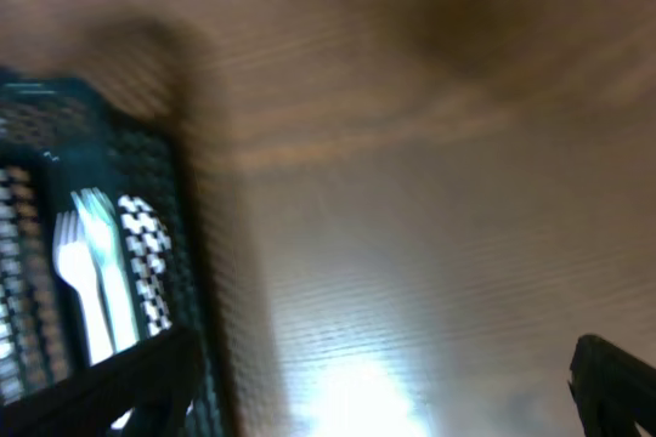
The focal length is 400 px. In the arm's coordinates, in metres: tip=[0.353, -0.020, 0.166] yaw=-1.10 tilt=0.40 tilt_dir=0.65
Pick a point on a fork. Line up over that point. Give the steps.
Fork: pixel (73, 260)
Spot straight below the gripper: (404, 259)
Offset right in the picture ≈ -0.235 m
Offset up in the picture ≈ -0.004 m
Picture right, in the arm's axes = (cos(yaw), sin(yaw)) = (cos(-1.10), sin(-1.10)) = (0.454, -0.891)
Picture up, in the arm's axes = (-sin(yaw), cos(yaw)) = (0.891, 0.454)
Move = offset right × picture right + offset up × picture up = -0.235 × (0.454, -0.891) + (-0.004) × (0.891, 0.454) = (-0.110, 0.208) m
Target = tip + move = (0.353, -0.020) + (-0.110, 0.208) = (0.243, 0.188) m
Distance to move = √((-0.110)² + 0.208²) = 0.235 m
Lined up already (within 0.02 m)? 0.235 ≥ 0.02, so no
